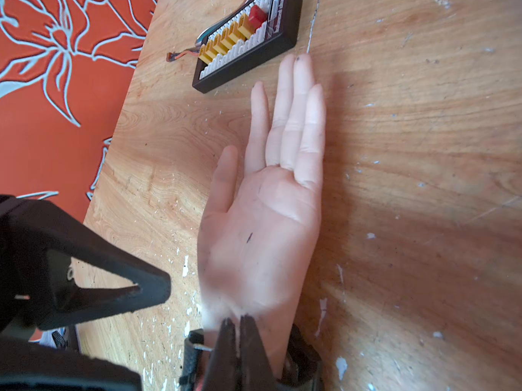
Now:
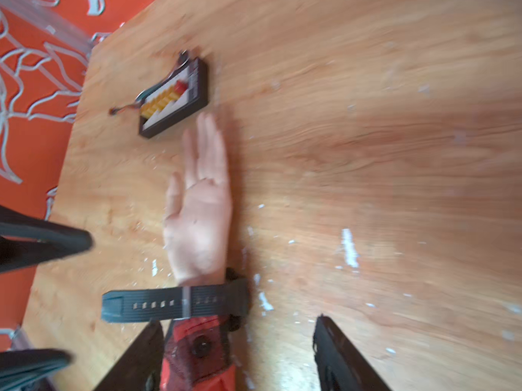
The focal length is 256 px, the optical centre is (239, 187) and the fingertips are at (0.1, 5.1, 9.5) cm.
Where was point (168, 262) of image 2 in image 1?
[197, 278]
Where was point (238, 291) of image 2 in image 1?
out of view
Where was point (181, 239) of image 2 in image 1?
[221, 262]
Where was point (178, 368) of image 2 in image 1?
out of view
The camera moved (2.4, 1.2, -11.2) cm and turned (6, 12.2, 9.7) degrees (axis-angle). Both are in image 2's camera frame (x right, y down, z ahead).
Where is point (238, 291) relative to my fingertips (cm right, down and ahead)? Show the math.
Match in image 1: out of view, so can't triangulate
Depth by eye ≈ 22.4 cm
Right of the camera ≈ -0.1 cm
Down from the camera ≈ 8.6 cm
From the fingertips = (right, down, depth) - fingertips = (-0.1, 8.6, 22.4) - (0.1, 5.1, 9.5) = (-0.2, 3.5, 12.9) cm
Between the fingers? no
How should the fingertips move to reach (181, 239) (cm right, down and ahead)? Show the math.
Match in image 1: (221, 262)
Lens distortion: small
With the camera's turn undone = (221, 262) rotated by (-6, -12.2, -9.7) degrees = (179, 302)
Parallax in y = 302 - 239 = 63 px
Pixels from centre = 302 - 187 = 115 px
Depth = (focal length · move down - pixels from centre · move ahead) / parallax = (256 · 1.2 - 115 · (-11.2)) / 63 = (307.2 - (-1288)) / 63 = 1595.2 / 63 = 25.3 cm
Right of the camera ≈ -5.8 cm
Down from the camera ≈ 4.9 cm
From the fingertips = (right, down, depth) - fingertips = (-5.8, 4.9, 25.3) - (0.1, 5.1, 9.5) = (-5.9, -0.2, 15.8) cm
Between the fingers? no
